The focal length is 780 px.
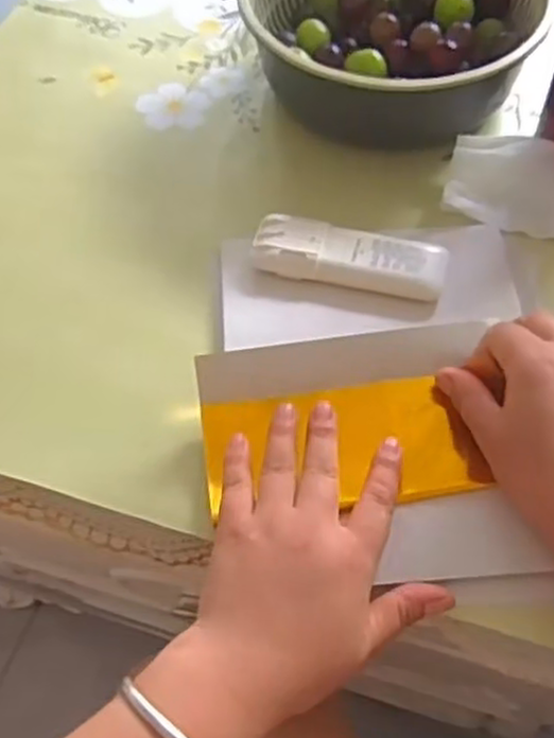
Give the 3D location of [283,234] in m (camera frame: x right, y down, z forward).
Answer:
(0.005, -0.087, 0.515)

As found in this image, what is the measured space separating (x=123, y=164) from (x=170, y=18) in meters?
0.191

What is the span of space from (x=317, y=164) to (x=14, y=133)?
0.737ft

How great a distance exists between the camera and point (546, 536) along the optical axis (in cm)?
38.6

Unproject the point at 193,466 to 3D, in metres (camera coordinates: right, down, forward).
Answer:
(-0.047, 0.056, 0.449)

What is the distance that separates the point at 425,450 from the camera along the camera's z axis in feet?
1.466

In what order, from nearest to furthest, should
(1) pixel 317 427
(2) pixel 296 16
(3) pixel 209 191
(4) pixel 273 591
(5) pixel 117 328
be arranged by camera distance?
(4) pixel 273 591
(1) pixel 317 427
(5) pixel 117 328
(3) pixel 209 191
(2) pixel 296 16

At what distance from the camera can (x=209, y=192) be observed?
575 millimetres

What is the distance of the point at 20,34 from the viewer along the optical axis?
2.213 feet

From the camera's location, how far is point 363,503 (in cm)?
40.6

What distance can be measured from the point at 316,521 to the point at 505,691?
33.6 cm

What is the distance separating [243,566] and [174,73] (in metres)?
0.437

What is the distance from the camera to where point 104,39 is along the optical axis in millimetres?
674

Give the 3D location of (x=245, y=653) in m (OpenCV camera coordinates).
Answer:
(-0.014, 0.129, 0.350)

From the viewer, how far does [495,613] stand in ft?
1.316

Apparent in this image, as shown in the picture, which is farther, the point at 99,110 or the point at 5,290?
the point at 99,110

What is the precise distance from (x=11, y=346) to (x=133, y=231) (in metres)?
0.119

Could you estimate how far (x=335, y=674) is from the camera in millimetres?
356

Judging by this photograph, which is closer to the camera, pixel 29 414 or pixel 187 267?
pixel 29 414

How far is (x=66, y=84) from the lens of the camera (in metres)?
0.639

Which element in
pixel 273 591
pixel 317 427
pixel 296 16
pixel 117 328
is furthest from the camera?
pixel 296 16

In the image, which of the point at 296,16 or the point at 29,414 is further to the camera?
the point at 296,16

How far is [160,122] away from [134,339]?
21.1 centimetres
